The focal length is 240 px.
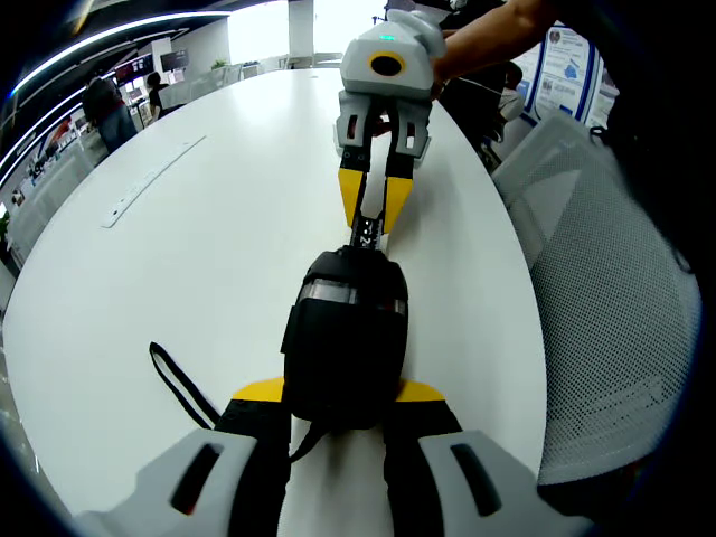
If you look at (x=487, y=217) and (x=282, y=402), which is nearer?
(x=282, y=402)

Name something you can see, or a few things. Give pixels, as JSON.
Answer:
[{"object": "grey mesh chair", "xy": [610, 324]}]

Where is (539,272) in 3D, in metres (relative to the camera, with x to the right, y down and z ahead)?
(0.258, -0.001, 0.245)

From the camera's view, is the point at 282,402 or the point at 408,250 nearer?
the point at 282,402

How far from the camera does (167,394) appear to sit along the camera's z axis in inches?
4.75

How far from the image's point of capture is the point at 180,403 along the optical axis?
0.119 meters

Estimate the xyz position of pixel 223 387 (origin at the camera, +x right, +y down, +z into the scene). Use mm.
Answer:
(-88, 80, 134)

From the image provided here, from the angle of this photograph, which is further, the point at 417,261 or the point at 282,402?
the point at 417,261

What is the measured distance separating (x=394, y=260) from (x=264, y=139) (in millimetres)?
332

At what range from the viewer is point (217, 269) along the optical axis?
18.9cm

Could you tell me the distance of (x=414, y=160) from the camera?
0.577 ft

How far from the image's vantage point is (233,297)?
0.175 meters

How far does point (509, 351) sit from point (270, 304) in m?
0.203

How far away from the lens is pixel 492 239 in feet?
0.775

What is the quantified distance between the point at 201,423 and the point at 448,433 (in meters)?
0.151

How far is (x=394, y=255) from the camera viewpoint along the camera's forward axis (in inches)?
8.30

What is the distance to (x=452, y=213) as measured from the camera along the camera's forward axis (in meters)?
0.256

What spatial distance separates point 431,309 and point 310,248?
0.116 metres
